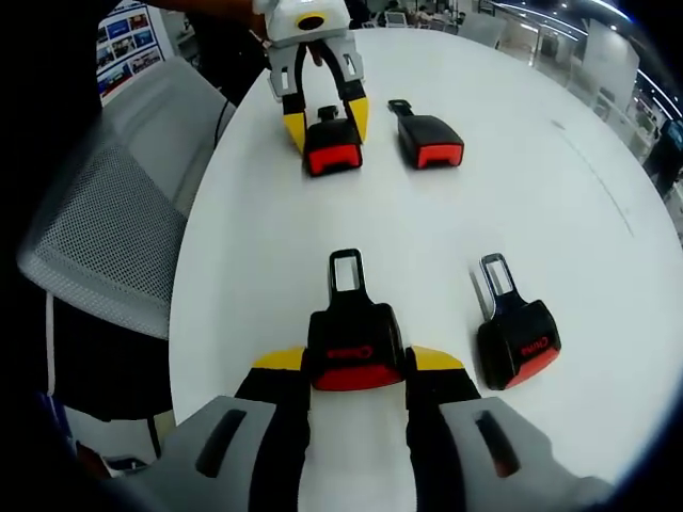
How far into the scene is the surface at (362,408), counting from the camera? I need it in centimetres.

10.8

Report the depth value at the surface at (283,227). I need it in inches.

7.0

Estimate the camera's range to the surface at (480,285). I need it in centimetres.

13.6

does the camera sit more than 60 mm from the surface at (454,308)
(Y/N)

Y.

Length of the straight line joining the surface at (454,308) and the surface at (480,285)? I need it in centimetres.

2.7

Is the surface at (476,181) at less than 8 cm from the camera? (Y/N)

N.

